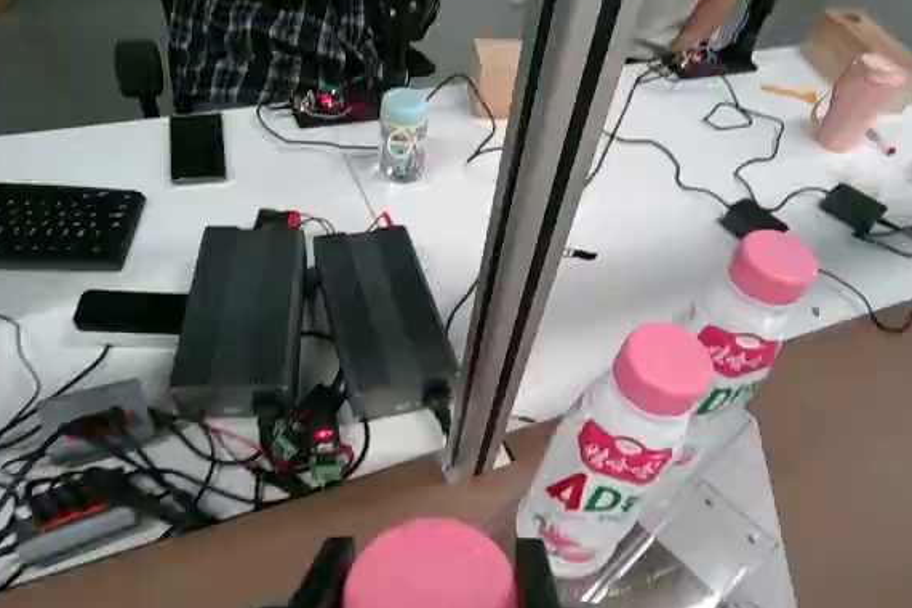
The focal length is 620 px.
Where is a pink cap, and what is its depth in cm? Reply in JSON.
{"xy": [661, 367], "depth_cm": 26.4}
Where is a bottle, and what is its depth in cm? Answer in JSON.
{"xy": [618, 437], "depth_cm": 28.5}
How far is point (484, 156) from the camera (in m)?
1.002
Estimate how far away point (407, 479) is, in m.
0.638
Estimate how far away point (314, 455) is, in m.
0.631
